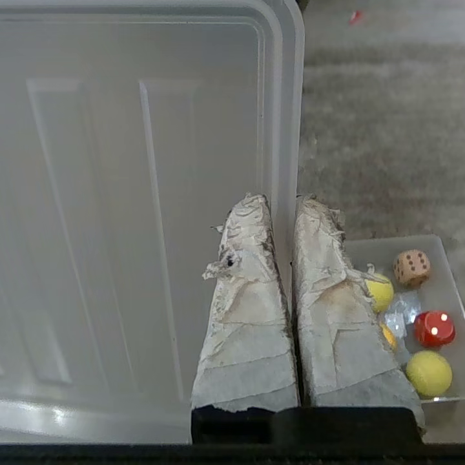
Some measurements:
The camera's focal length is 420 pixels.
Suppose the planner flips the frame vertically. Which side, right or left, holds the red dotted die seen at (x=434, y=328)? right
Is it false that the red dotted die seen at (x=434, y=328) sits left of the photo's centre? yes
